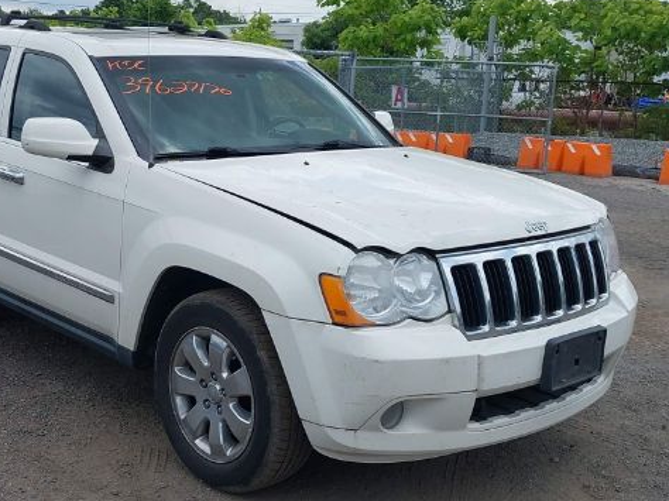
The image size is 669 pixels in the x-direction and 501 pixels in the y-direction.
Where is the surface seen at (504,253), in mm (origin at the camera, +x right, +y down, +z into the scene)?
(643, 12, 3757)

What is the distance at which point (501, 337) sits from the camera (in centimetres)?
365

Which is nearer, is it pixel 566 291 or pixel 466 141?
pixel 566 291

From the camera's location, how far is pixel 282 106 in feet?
16.5

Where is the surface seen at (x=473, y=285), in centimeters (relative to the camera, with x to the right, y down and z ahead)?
(51, 13, 363)

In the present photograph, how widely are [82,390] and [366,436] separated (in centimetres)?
219

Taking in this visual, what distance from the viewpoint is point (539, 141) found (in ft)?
56.9

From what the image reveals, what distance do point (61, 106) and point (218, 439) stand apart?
1.89m

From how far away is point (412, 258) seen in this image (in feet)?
11.6

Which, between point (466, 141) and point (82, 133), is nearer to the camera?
point (82, 133)

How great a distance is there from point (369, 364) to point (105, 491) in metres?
1.39

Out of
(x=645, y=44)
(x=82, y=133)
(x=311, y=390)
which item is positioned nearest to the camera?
(x=311, y=390)

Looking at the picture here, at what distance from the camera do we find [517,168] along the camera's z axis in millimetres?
16530

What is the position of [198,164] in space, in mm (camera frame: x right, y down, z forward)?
(-592, -374, 4162)

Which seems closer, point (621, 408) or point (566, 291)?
point (566, 291)

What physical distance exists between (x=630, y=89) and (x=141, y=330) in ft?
66.8

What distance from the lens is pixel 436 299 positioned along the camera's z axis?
3558 millimetres

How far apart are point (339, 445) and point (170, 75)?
7.00 feet

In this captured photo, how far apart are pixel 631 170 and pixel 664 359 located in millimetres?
11122

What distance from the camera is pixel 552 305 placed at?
395cm

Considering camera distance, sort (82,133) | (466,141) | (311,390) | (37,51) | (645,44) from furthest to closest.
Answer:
1. (645,44)
2. (466,141)
3. (37,51)
4. (82,133)
5. (311,390)

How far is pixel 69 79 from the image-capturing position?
15.3 ft

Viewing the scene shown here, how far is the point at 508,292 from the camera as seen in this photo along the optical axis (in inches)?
147
